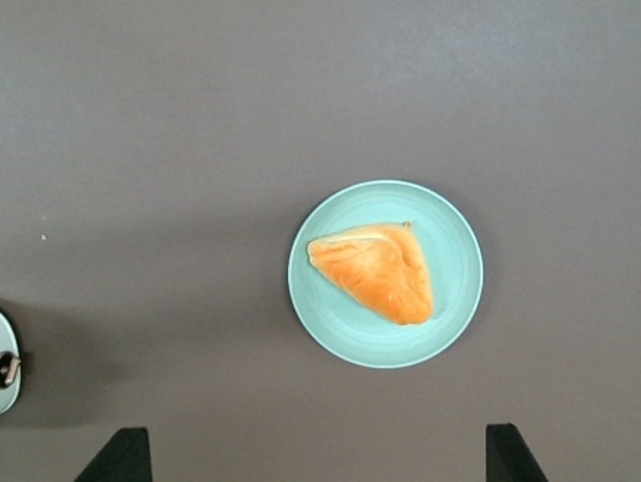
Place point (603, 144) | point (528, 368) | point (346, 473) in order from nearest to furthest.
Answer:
point (603, 144), point (528, 368), point (346, 473)

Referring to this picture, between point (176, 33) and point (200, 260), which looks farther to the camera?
point (200, 260)

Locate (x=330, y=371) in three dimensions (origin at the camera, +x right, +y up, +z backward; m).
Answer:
(0.011, -0.144, -0.632)

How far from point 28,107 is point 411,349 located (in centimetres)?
47.0

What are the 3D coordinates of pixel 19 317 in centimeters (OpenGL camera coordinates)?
(-33.0, -8.4, -64.9)

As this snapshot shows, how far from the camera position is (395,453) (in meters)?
0.65

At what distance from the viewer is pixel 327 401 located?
25.19 inches

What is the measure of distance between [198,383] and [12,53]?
1.296 feet

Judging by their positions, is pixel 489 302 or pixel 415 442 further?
pixel 415 442

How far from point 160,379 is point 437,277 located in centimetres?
32.8

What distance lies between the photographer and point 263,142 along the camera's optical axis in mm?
587

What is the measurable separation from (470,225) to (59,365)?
47.8 centimetres

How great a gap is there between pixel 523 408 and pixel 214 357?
1.140ft

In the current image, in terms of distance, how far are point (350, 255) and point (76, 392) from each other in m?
0.36

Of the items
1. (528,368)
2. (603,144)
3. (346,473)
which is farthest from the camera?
(346,473)

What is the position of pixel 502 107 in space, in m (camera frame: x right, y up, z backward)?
(0.184, 0.135, -0.560)

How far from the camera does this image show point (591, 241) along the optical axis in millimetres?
580

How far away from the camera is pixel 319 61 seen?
56.6cm

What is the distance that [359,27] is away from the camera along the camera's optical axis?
556 millimetres

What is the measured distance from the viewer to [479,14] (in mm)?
544

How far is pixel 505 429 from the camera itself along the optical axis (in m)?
0.14

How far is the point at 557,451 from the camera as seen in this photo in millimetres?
631

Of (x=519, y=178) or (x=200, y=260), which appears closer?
(x=519, y=178)
